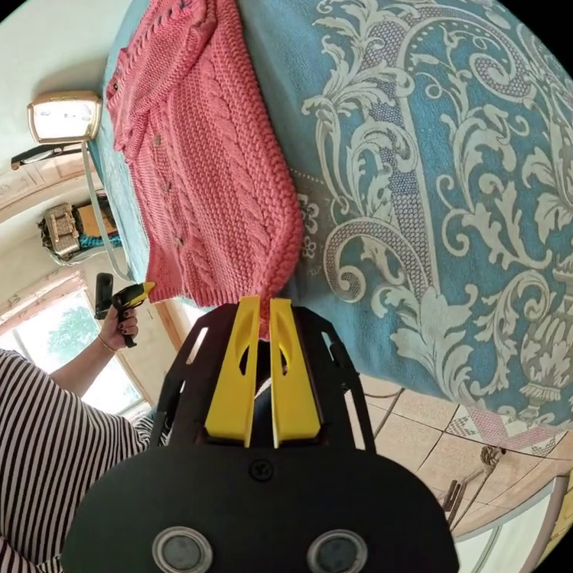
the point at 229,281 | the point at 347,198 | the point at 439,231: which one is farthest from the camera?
the point at 229,281

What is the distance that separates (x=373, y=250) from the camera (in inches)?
6.44

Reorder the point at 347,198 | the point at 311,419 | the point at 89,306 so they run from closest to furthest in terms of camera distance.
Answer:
1. the point at 311,419
2. the point at 347,198
3. the point at 89,306

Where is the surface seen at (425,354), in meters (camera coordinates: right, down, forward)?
(0.119, 0.054, 0.155)

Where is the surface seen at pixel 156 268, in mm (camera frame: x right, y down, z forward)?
(-331, -51, 485)

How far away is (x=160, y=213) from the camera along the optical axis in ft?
1.36

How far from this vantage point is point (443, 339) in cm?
14.2

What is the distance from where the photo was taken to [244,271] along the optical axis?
0.26m

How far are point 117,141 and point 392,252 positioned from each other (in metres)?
0.67

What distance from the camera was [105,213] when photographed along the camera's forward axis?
1827 millimetres

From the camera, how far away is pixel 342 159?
0.15 meters

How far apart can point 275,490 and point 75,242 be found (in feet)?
9.28

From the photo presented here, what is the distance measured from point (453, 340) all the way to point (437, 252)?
0.07 m

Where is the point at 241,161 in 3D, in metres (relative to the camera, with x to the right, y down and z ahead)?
(-0.044, -0.131, 0.200)

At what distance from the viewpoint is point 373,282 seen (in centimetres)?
17.2

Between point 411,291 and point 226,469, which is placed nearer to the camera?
point 226,469

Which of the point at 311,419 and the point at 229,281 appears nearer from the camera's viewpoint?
the point at 311,419

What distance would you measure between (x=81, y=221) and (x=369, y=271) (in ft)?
9.42

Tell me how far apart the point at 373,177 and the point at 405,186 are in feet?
0.08

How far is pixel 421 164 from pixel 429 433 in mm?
1178

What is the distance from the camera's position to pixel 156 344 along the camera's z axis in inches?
118.50

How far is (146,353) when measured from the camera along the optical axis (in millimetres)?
2910

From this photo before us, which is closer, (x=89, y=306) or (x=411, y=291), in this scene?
(x=411, y=291)
